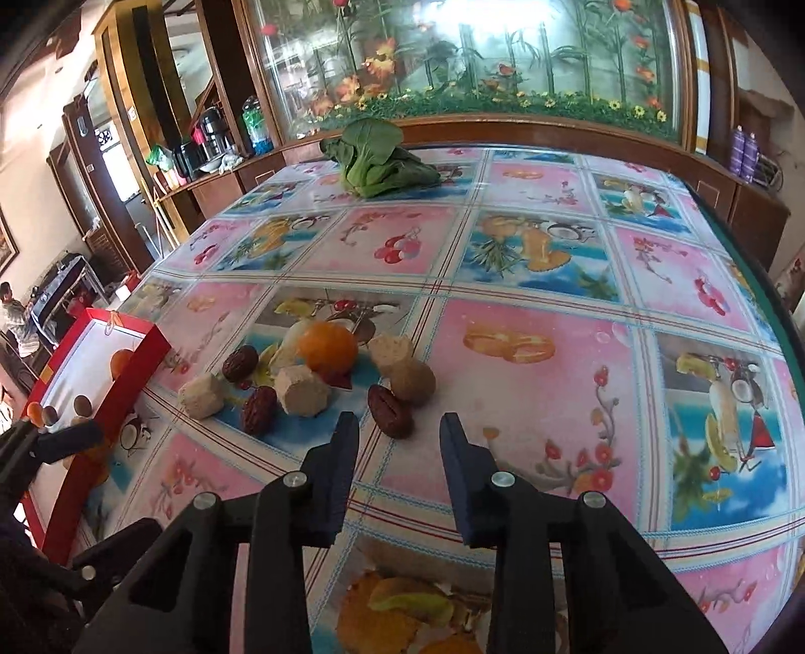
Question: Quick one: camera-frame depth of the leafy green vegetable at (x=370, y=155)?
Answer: Looks like 32.7 cm.

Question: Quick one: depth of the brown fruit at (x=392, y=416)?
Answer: Looks like 14.0 cm.

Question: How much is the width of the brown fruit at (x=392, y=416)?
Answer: Just about 1.6 cm.

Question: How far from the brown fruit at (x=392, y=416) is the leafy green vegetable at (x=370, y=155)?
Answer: roughly 32.0 cm

